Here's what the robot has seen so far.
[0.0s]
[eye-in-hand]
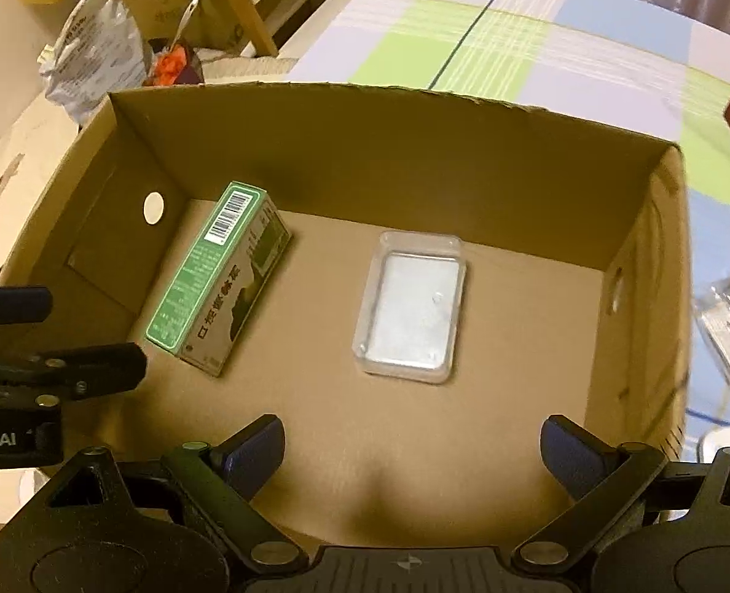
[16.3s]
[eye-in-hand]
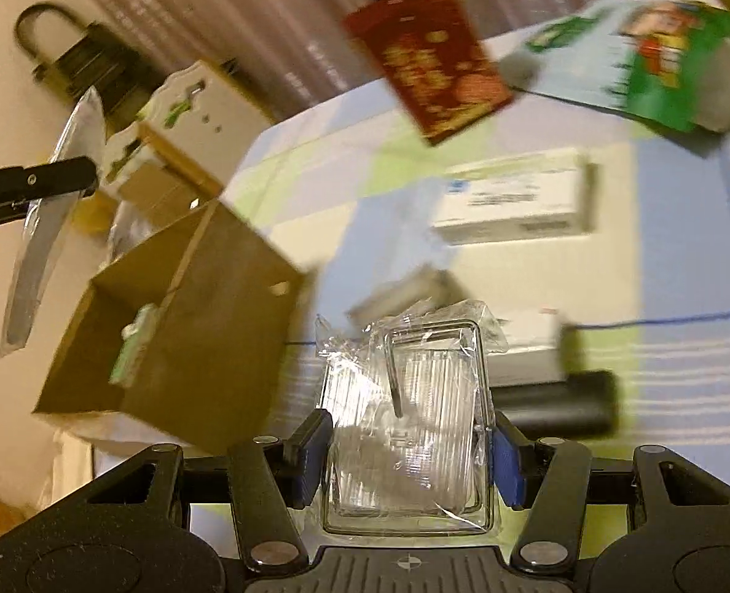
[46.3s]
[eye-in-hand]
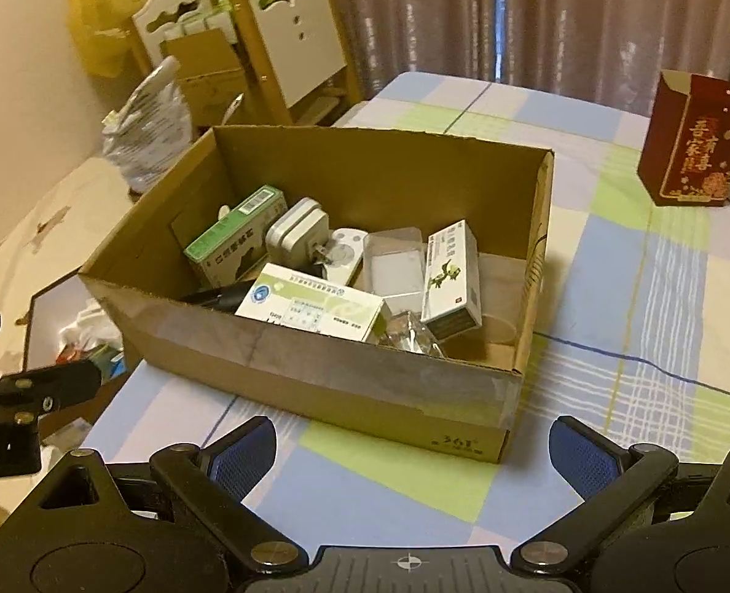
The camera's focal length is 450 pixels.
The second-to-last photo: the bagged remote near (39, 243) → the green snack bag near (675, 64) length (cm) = 42
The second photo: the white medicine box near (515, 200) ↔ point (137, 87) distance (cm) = 208
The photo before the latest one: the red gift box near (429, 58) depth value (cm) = 39
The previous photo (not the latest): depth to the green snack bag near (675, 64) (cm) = 25
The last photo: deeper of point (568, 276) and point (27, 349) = point (27, 349)
